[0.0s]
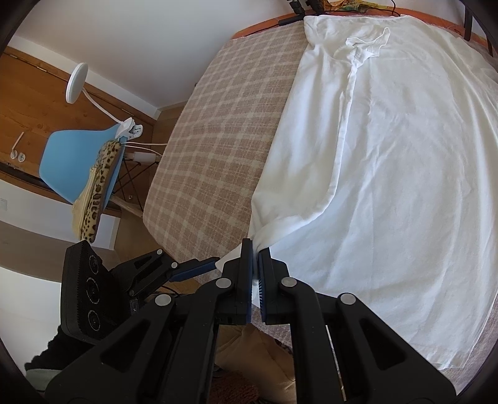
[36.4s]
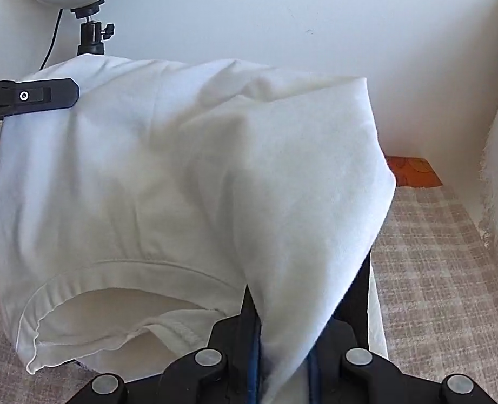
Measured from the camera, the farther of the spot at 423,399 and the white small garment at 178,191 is the white small garment at 178,191.
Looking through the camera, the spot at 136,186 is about 159 mm away.
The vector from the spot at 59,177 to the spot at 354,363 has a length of 167 mm.
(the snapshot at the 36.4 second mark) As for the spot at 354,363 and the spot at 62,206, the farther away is the spot at 62,206.
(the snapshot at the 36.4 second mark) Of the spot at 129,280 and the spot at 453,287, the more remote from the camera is the spot at 453,287.
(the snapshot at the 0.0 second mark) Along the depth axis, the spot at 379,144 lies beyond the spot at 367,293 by 26 mm.
